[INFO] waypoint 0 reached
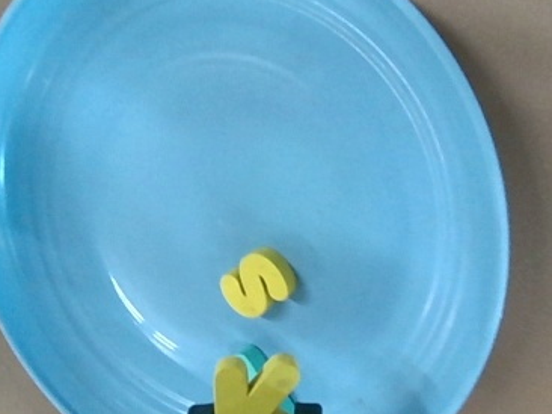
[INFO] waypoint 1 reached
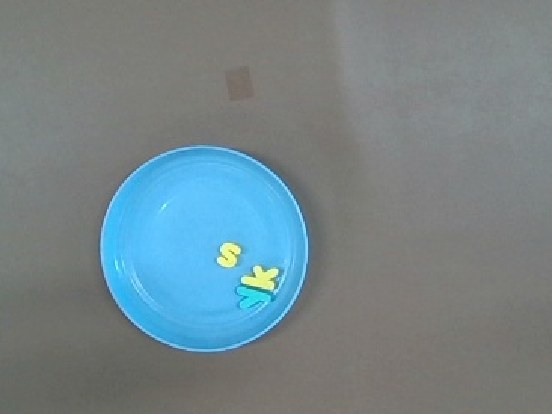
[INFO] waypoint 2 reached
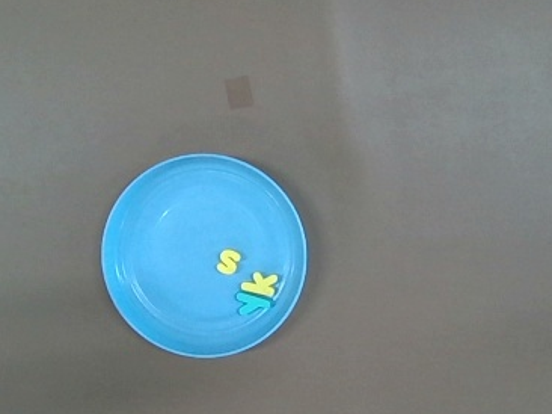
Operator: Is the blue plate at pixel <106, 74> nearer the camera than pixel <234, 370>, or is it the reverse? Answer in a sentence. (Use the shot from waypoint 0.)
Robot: That would be pixel <234, 370>.
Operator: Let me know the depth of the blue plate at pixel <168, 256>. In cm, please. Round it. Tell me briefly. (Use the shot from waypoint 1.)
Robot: About 58 centimeters from the camera.
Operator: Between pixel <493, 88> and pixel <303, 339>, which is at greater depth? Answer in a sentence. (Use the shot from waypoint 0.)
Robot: Pixel <303, 339> is further away.
